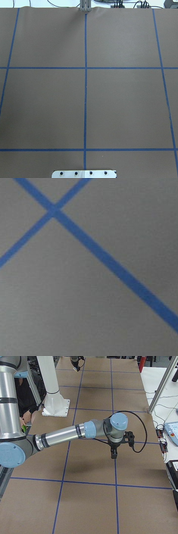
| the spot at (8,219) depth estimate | 395 millimetres. |
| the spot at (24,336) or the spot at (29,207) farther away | The spot at (29,207). |
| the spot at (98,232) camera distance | 356 millimetres. |
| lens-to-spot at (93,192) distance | 374 millimetres. |
